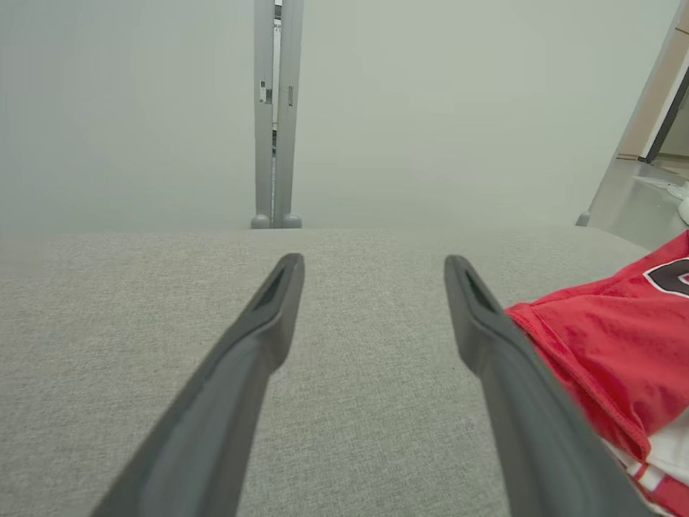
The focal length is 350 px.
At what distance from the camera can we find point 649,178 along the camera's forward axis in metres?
2.799

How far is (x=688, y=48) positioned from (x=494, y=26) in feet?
11.734

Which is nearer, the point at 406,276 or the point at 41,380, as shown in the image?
the point at 41,380

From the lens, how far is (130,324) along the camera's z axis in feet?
0.890

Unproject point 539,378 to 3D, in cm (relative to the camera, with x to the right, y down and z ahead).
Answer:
(3.8, 2.3, 6.6)

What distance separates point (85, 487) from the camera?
17.7 cm

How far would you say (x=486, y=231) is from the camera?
0.524 metres

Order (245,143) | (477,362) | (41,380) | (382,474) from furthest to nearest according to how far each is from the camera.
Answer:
1. (245,143)
2. (41,380)
3. (382,474)
4. (477,362)

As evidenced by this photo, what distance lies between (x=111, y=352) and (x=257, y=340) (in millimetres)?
227

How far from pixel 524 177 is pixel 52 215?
108.0 cm

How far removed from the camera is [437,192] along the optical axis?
0.872 m

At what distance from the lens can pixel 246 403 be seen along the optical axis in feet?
0.225

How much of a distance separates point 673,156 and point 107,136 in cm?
466.7

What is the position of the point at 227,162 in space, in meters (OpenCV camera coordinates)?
(-0.229, -0.189, 0.692)

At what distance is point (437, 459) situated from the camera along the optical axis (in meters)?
0.208

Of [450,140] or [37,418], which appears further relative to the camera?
[450,140]

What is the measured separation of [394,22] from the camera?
640 mm

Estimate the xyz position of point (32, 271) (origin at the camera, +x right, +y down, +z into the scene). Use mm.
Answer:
(-278, 11, 316)

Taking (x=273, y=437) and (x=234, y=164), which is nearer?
(x=273, y=437)

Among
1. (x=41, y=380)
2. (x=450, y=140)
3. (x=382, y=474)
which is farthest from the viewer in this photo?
(x=450, y=140)

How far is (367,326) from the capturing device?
29.5cm

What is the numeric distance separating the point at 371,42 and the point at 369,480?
2.305 feet

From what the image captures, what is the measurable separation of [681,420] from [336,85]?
0.683 meters
